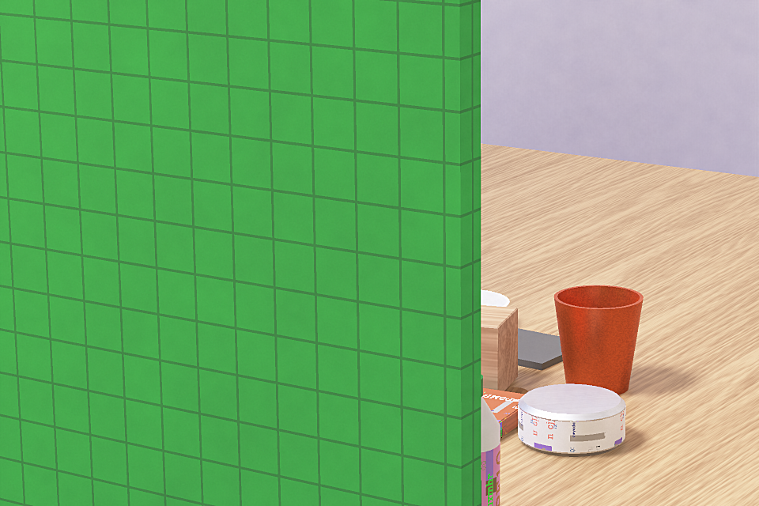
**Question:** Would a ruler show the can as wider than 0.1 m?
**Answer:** no

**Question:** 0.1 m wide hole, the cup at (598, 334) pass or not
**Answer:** yes

